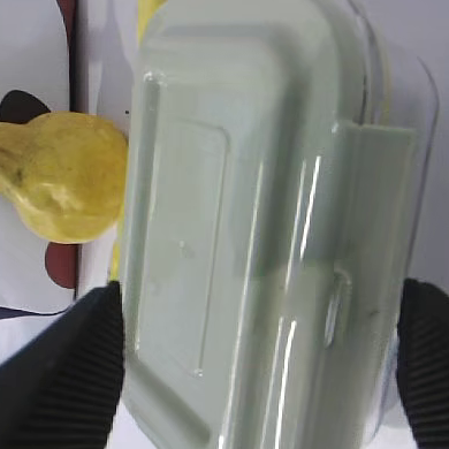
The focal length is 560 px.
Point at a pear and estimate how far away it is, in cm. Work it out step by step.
Pixel: (59, 166)
Opposite edges: (38, 116), (38, 234)
Size in the image = 234 - 116 = 118 px
Physical size ≈ 6.3 cm
Depth = focal length · physical size / size in the image = 560 · 6.3 / 118 = 29.9 cm
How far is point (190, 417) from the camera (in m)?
0.16
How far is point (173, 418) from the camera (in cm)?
16.7
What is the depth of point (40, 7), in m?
0.36
